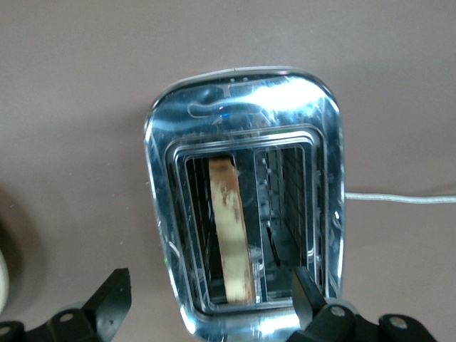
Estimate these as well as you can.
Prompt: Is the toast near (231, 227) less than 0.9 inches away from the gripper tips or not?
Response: No

